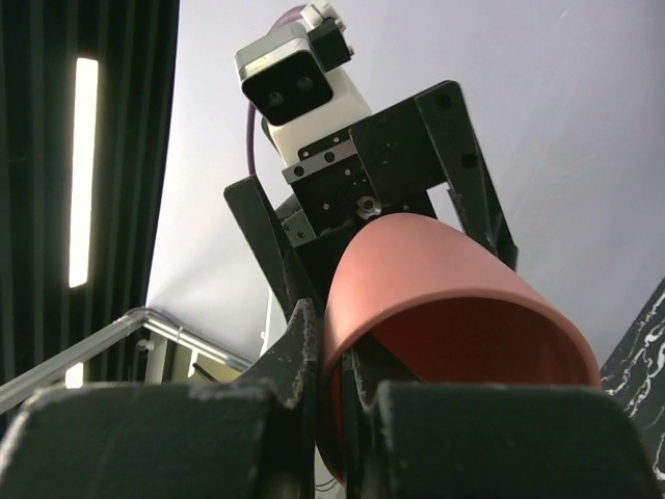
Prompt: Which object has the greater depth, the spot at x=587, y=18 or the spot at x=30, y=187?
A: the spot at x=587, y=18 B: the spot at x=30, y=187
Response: B

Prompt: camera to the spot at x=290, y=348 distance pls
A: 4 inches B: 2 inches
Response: A

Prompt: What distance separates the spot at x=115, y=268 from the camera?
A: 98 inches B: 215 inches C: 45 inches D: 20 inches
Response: A

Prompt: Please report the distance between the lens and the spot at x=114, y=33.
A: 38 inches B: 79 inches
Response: B

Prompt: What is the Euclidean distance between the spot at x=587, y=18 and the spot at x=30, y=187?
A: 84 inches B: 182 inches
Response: A

